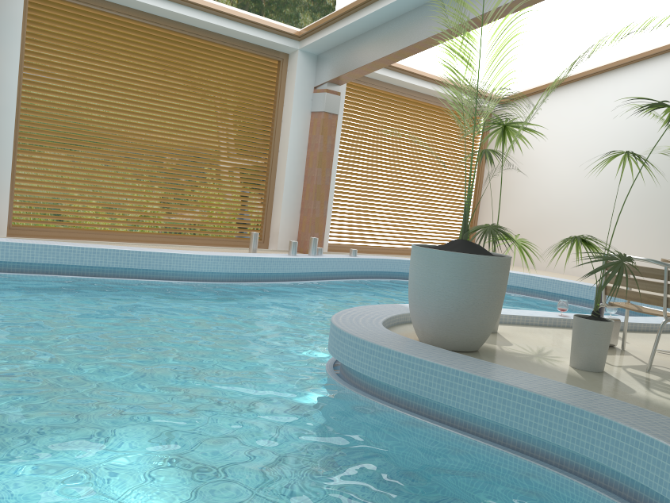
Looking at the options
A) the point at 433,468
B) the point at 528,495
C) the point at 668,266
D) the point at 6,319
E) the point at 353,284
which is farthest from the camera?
the point at 353,284

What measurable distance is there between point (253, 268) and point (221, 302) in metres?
1.73

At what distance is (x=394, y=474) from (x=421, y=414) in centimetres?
96

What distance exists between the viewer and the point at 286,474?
2.87 m

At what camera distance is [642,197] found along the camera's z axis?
12.1 metres

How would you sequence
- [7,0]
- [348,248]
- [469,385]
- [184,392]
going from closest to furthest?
[469,385] → [184,392] → [7,0] → [348,248]

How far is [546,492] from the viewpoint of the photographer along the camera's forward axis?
2.99 metres

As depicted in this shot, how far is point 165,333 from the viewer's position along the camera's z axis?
5.28 metres

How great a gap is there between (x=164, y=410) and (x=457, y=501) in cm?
153

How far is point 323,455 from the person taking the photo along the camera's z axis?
314cm

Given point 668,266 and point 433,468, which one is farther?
point 668,266

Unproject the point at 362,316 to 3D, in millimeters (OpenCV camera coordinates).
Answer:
(199, 463, 5026)

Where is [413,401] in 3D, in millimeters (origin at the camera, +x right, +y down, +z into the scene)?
(446, 855, 3983)

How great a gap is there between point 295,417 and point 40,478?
1.36 meters

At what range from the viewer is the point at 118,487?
257 cm

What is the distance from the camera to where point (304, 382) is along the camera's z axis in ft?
14.3

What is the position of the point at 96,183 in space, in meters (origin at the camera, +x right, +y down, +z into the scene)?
(-3.14, -0.89, 9.29)

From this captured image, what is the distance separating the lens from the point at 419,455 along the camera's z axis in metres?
3.28

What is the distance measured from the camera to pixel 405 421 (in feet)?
12.4

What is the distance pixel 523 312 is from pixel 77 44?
6380 mm

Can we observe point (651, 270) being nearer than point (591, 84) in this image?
Yes

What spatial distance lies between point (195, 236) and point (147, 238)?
2.52 feet
